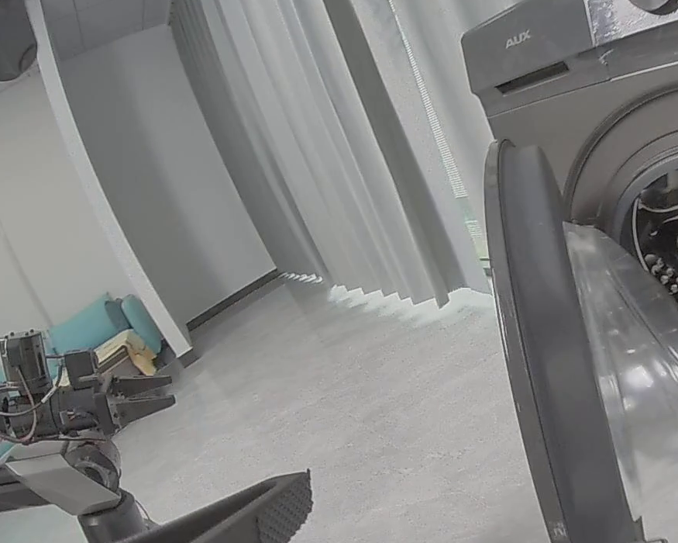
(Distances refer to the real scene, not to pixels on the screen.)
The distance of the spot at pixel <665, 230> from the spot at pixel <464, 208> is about 83cm.
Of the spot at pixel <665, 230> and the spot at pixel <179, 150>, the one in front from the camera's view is the spot at pixel <665, 230>.
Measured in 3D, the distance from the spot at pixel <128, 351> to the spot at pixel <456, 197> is 218cm.
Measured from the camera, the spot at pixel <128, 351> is 250cm away.
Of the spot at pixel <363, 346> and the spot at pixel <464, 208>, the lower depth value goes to the spot at pixel <464, 208>.
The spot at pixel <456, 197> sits 141cm from the camera.
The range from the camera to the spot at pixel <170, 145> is 387cm.
